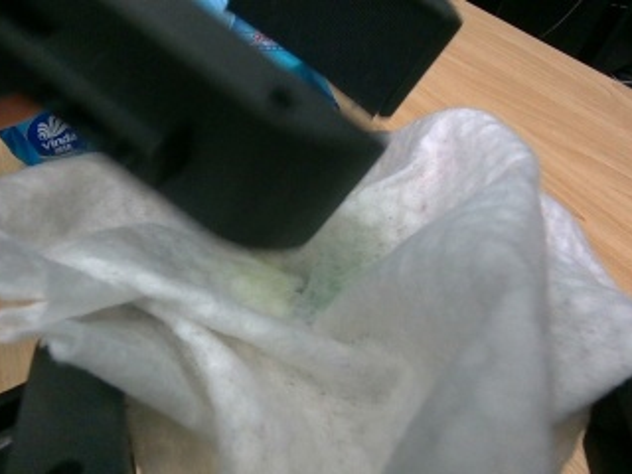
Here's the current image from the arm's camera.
I'd like to know the distance between the wipe seen at (427, 297) and the spot at pixel (220, 360). [mm] 35
Checking: how far is the wipe seen at (427, 297) from my camera right now in mm? 70
please estimate depth for the spot at pixel (149, 334)
[mm] 67
Tell me how far it is between the spot at pixel (58, 378) and the spot at pixel (346, 382). [mm] 42
depth of the spot at pixel (474, 36)
[mm] 450
